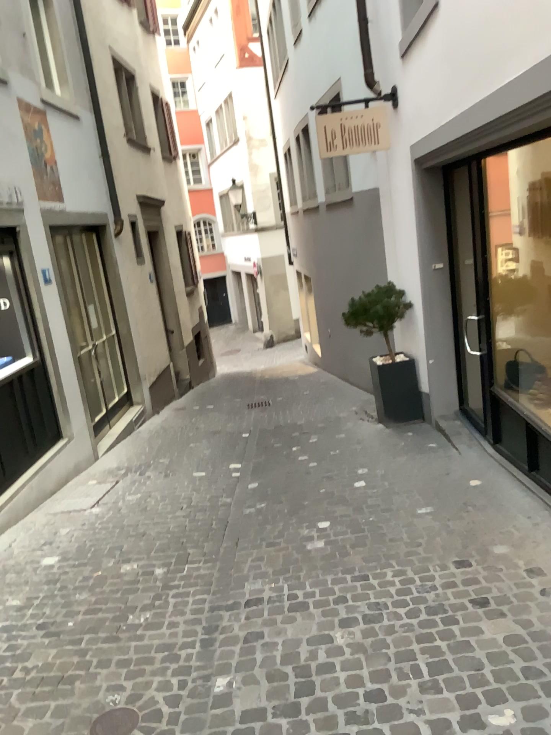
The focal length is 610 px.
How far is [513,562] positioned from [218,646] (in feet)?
4.99

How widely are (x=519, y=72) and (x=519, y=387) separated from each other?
2448 mm

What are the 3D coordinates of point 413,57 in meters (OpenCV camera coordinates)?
(1.08, -2.43, 4.85)

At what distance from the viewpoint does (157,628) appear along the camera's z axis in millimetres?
2996

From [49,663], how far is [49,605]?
0.61 m

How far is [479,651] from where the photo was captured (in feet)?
8.00

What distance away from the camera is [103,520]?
4.69 m

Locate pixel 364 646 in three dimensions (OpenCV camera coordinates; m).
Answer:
(0.37, 1.19, 2.60)

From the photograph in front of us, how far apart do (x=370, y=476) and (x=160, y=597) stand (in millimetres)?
2092

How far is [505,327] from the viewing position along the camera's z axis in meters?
4.83

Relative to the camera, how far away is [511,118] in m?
3.29

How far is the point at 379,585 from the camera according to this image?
10.1ft

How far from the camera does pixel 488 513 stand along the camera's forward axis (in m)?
3.76

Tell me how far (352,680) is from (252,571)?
3.84ft

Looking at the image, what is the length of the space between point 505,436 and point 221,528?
7.37 ft

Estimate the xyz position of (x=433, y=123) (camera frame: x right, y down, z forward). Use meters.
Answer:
(1.16, -1.79, 4.54)

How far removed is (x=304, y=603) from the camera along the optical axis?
303 cm

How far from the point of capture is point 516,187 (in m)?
4.58
